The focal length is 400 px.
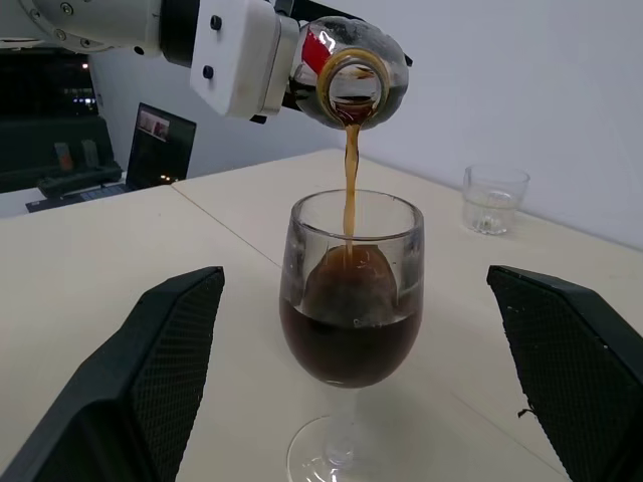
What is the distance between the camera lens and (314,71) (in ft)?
0.55

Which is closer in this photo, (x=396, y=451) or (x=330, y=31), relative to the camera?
(x=330, y=31)

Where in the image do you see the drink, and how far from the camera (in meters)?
(351, 336), 0.175 meters

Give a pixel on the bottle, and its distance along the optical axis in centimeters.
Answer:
(347,73), 16.3 centimeters

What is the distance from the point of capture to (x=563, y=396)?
0.07 m

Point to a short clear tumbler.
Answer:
(494, 199)

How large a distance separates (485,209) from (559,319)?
1.749 ft

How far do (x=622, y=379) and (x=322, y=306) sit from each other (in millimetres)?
124

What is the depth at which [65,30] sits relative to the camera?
20.5 centimetres

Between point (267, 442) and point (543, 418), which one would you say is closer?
point (543, 418)

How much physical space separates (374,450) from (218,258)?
30.5 cm

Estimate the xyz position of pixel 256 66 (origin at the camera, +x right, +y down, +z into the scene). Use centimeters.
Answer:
(-2.6, -7.0, 16.1)

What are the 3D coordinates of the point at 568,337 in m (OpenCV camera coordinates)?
(0.045, 0.018, 0.072)

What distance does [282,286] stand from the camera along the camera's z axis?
0.20 meters

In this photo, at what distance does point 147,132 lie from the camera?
1089mm

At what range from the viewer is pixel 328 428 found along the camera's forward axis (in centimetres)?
29.0

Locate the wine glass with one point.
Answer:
(352,302)

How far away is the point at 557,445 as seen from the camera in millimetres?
76

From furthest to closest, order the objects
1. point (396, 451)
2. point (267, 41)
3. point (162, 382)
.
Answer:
point (396, 451)
point (267, 41)
point (162, 382)

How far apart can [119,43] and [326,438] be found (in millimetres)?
282

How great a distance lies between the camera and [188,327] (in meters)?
0.08
